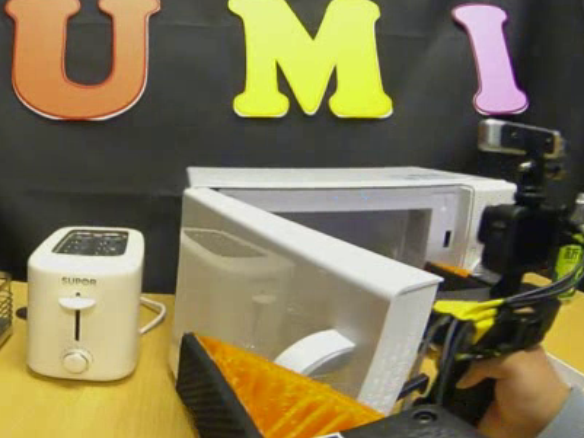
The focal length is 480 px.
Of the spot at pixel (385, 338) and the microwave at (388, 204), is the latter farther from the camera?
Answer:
yes
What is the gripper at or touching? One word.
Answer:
Microwave
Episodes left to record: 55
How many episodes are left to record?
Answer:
55 episodes
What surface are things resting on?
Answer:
They are on a light wooden tabletop.
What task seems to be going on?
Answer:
Opening or closing a door
